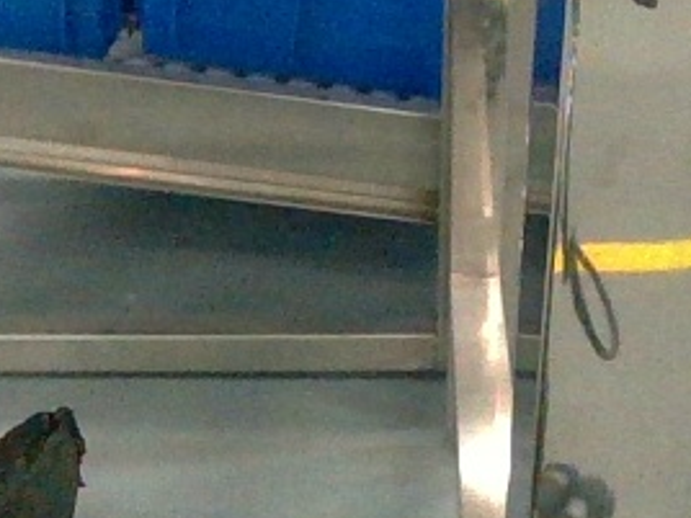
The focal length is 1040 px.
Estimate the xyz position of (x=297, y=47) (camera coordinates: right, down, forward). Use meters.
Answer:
(-0.041, -0.182, 0.880)

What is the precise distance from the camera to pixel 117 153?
34.86 inches

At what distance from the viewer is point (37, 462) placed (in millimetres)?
95

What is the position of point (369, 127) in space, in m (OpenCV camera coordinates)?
(0.020, -0.111, 0.862)

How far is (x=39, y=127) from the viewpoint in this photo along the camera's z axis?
869 millimetres

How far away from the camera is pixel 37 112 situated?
0.86 metres

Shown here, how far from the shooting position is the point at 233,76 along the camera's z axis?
0.88 m

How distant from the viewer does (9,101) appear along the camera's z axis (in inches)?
33.74

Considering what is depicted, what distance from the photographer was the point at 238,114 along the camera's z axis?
2.812 ft

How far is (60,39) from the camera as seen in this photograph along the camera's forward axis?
875mm

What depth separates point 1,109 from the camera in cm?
86.0
